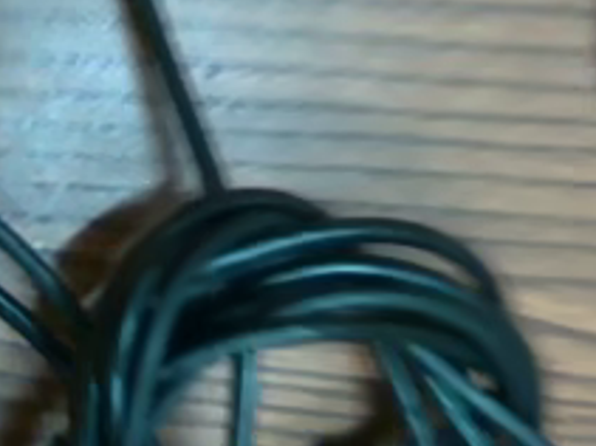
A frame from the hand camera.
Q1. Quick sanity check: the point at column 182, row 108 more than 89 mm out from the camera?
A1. yes

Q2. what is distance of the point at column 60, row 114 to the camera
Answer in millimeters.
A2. 173

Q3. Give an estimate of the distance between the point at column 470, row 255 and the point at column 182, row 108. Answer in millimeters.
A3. 72

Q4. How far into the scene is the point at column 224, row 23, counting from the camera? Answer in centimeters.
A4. 18.4

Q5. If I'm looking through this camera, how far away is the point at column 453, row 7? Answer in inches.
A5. 8.1

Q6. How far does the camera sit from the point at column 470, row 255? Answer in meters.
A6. 0.209

